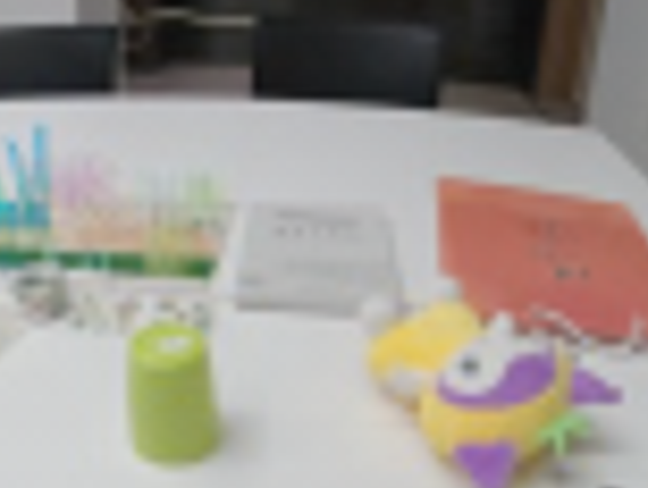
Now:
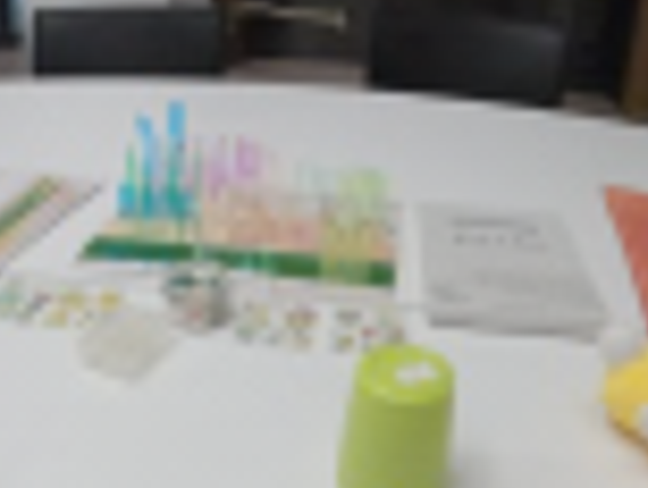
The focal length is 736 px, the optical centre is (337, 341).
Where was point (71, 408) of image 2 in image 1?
out of view
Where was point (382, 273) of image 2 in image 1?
[203, 266]
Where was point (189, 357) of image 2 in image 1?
[31, 344]
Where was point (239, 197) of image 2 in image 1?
[90, 206]
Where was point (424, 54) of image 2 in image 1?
[305, 60]
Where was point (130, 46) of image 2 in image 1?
[28, 65]
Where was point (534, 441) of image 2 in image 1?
[308, 403]
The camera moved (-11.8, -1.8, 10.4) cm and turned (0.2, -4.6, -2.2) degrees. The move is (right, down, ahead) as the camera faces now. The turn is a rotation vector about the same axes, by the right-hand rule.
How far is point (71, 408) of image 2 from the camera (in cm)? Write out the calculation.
Match in image 1: out of view, so can't triangulate
Estimated depth ≈ 51.0 cm
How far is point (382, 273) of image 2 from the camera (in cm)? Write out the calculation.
Match in image 1: (203, 266)
Lens distortion: small
Corrected for the turn = (203, 266) rotated by (-0.2, 4.6, 2.2) degrees = (266, 266)
Shift in x = 266 − 382 = -116 px
Pixels from centre = 266 − 337 = -71 px
Depth = (focal length × move right − pixels from centre × move ahead) ÷ shift = (736 × (-11.8) − (-71) × 10.4) ÷ (-116) = (-8684.8 − (-738.4)) ÷ (-116) = -7946.4 ÷ (-116) = 68.5 cm
